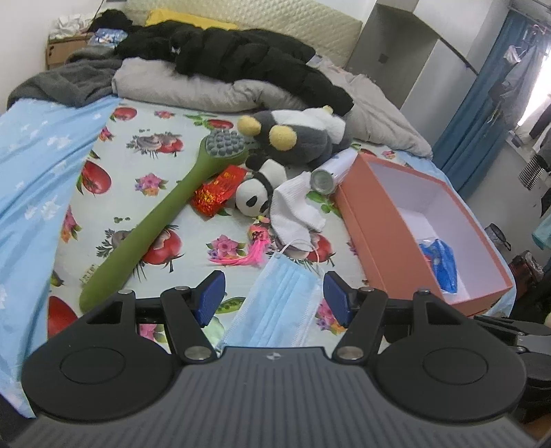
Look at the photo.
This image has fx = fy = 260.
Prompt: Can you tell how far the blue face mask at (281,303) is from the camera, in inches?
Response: 13.3 in

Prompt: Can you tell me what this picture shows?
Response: A black gripper reaches over a bed with a printed white sheet, where plush toys, cloths, a long green object and an open box are laid out.

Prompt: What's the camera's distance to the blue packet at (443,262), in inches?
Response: 17.4 in

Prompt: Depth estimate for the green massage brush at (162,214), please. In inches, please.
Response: 13.8 in

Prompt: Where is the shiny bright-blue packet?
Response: Inside the open box

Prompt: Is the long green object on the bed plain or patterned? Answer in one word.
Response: Plain

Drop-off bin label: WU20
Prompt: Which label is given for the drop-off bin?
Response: WU20

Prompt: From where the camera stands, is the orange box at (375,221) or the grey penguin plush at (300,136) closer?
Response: the orange box

